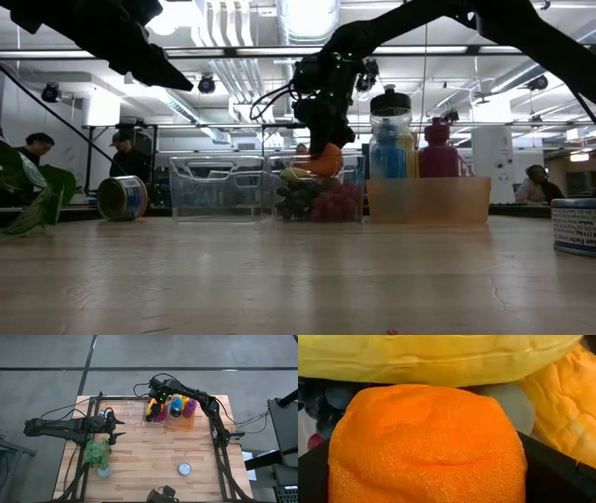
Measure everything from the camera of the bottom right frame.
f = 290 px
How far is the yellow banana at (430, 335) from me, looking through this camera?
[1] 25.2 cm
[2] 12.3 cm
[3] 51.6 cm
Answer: [2]
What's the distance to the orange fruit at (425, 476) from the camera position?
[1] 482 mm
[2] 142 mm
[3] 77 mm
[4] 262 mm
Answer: [3]
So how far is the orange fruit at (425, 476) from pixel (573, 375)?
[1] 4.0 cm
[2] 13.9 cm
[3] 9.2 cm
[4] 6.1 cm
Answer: [2]
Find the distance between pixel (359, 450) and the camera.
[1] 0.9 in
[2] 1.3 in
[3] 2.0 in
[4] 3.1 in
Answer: [4]
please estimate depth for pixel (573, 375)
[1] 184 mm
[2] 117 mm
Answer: [1]
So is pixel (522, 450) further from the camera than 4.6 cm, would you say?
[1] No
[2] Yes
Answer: [2]
